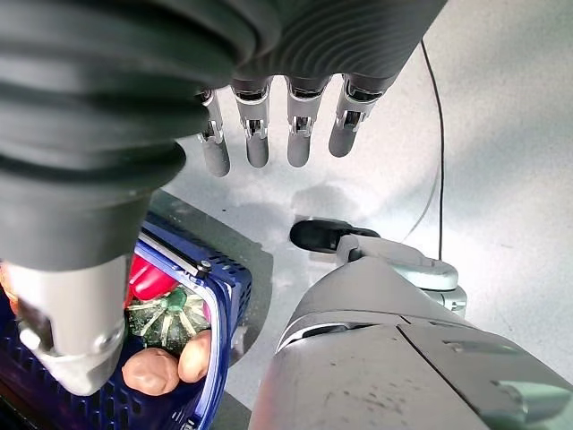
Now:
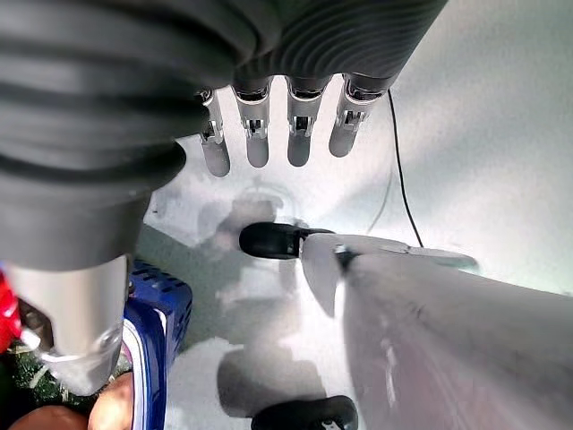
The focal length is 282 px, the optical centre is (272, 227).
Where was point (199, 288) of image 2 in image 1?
[257, 273]
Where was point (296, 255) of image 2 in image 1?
[336, 251]
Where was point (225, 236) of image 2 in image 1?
[278, 230]
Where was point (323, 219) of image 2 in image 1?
[367, 219]
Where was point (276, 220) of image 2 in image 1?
[323, 218]
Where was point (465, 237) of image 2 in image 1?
[517, 239]
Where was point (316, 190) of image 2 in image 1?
[361, 191]
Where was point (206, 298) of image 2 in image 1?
[263, 282]
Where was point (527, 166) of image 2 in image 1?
out of view
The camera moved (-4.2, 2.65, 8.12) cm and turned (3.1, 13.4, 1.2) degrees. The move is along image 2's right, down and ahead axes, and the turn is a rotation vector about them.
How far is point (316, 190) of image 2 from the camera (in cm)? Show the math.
Match in image 1: (361, 191)
Lens distortion: small
Corrected for the turn = (361, 191) rotated by (-3.1, -13.4, -1.2) degrees = (291, 207)
Shift in x = 291 − 316 = -25 px
Pixels from centre = 291 − 272 = 19 px
Depth = (focal length × move right − pixels from centre × move ahead) ÷ shift = (282 × (-4.2) − 19 × 8.12) ÷ (-25) = (-1184.4 − 154.28) ÷ (-25) = -1338.68 ÷ (-25) = 53.5 cm
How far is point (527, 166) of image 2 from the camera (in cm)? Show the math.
Match in image 1: out of view, so can't triangulate
Depth by eye ≈ 54.5 cm
